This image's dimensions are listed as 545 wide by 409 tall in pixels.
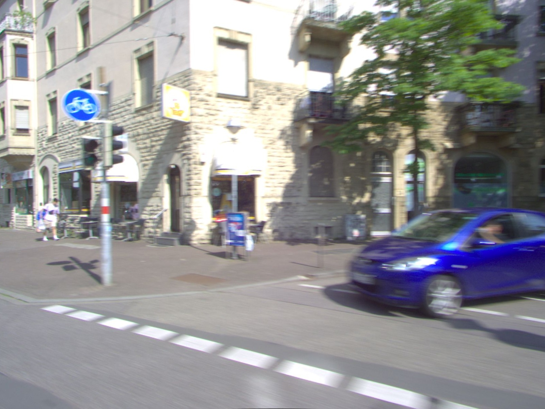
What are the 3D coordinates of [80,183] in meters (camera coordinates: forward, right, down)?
(16.56, -9.49, -0.98)

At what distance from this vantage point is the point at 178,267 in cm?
816

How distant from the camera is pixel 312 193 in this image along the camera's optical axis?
13.6 m

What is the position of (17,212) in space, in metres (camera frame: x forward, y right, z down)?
(21.72, -16.54, 0.52)

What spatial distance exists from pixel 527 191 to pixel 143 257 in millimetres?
16333

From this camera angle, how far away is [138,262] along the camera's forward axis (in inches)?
343

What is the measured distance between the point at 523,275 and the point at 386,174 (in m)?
9.86

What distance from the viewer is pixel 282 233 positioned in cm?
1281

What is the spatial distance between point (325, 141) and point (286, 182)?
2215 mm

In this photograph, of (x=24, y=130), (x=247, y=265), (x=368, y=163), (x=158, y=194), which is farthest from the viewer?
(x=24, y=130)

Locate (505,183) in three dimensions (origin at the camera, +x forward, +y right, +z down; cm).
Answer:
(1512, 1055, -89)

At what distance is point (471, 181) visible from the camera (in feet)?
60.7

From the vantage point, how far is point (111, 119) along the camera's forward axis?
6549 millimetres

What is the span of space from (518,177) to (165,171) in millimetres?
15353

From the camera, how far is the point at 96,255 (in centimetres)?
960

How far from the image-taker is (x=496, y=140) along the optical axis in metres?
15.0

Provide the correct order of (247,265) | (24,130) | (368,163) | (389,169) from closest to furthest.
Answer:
1. (247,265)
2. (368,163)
3. (389,169)
4. (24,130)

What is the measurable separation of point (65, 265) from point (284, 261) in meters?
5.57

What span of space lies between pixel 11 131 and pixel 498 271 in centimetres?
2419

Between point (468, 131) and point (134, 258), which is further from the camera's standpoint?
point (468, 131)

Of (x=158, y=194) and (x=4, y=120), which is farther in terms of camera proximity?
(x=4, y=120)

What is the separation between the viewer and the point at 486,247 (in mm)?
4573

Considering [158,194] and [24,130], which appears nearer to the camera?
[158,194]
